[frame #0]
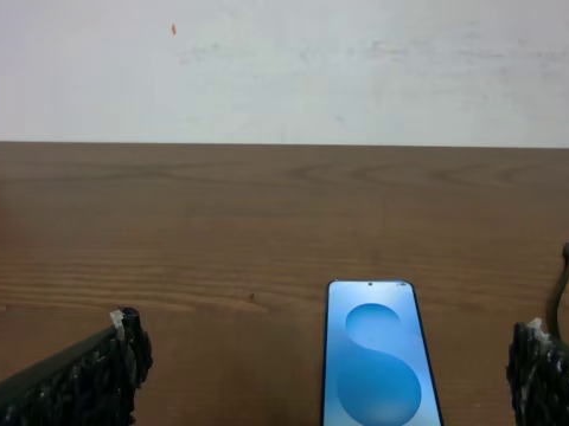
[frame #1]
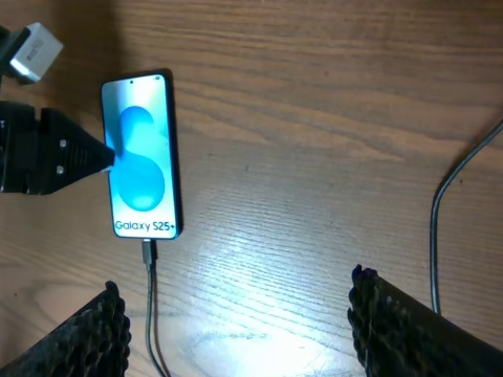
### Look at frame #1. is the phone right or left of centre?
left

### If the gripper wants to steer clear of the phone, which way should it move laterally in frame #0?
left

